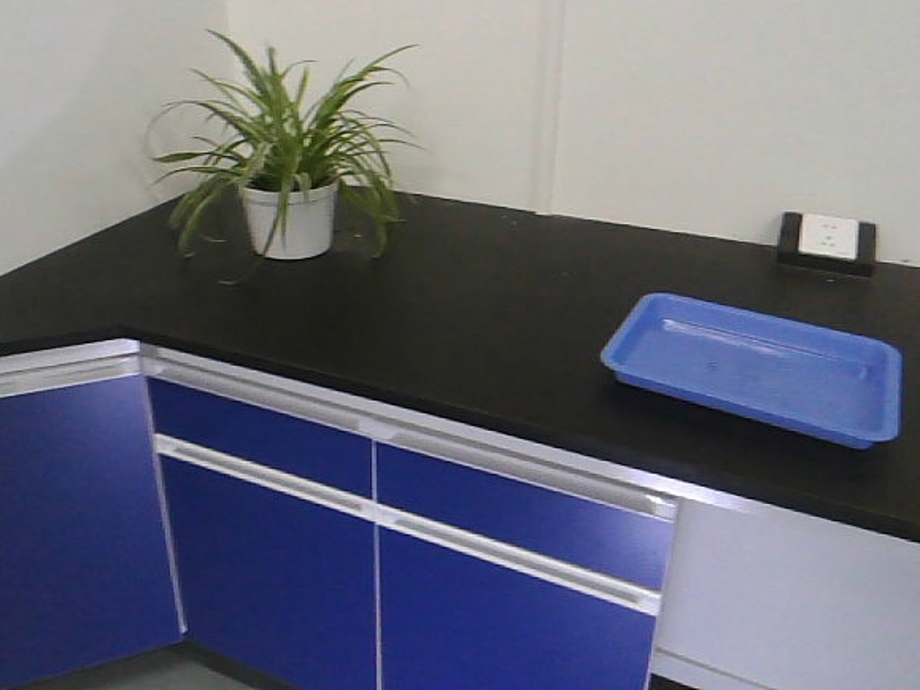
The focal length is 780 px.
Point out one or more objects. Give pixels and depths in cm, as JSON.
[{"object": "white plant pot", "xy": [302, 218], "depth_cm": 149.5}, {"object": "blue plastic tray", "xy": [842, 388], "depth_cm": 95.0}, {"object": "blue lab bench cabinet", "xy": [64, 507], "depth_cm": 125.0}]
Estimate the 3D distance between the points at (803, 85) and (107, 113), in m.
1.26
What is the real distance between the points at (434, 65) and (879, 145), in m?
0.79
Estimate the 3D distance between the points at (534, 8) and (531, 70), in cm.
10.7
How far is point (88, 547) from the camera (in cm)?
129.6
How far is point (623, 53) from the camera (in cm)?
138.8
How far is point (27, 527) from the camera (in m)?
1.24
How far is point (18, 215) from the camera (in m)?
1.35
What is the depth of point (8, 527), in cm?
121.6
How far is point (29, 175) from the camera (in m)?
1.36
